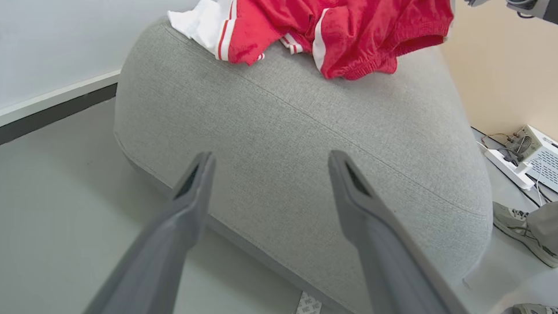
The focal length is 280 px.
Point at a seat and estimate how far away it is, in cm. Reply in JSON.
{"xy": [299, 135], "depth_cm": 33.5}
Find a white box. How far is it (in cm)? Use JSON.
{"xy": [553, 165], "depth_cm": 121.2}
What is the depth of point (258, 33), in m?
0.34
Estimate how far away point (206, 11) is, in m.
0.38
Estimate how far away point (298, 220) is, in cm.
36.3
